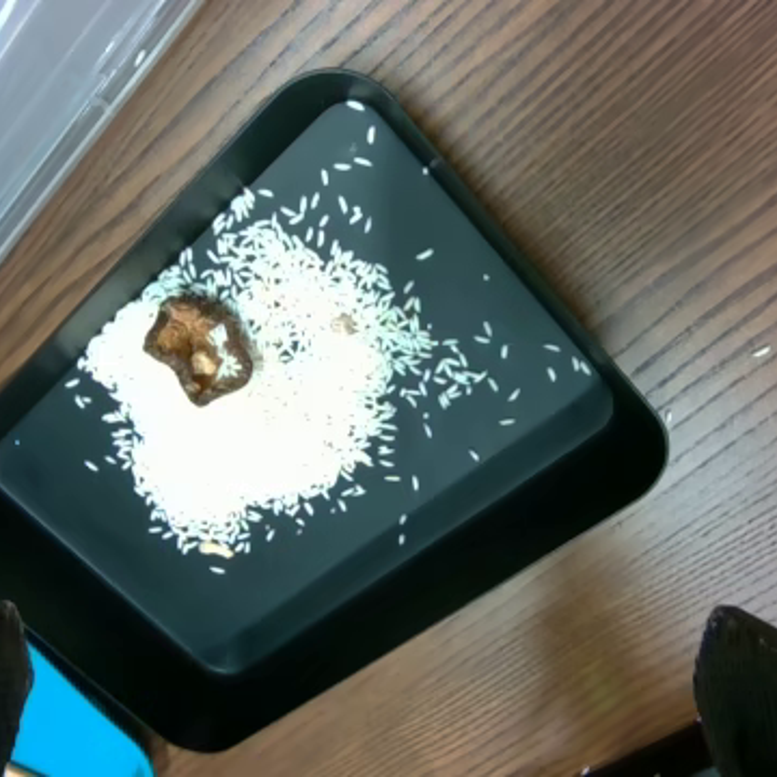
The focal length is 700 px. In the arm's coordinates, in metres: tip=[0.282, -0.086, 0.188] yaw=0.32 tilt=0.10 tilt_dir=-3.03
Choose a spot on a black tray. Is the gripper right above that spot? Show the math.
Black tray: at (113, 596)
Spot straight below the gripper: (411, 280)
Offset right in the picture ≈ -0.143 m
Offset up in the picture ≈ -0.165 m
Picture right, in the arm's axes = (cos(yaw), sin(yaw)) = (cos(0.32), sin(0.32)) = (0.949, 0.315)
Picture up, in the arm's axes = (-sin(yaw), cos(yaw)) = (-0.315, 0.949)
Move = offset right × picture right + offset up × picture up = -0.143 × (0.949, 0.315) + (-0.165) × (-0.315, 0.949) = (-0.084, -0.202) m
Goal = tip + move = (0.282, -0.086) + (-0.084, -0.202) = (0.198, -0.288) m
Distance to move = √((-0.084)² + (-0.202)²) = 0.219 m
Lined up (within 0.02 m)? 0.219 ≥ 0.02, so no
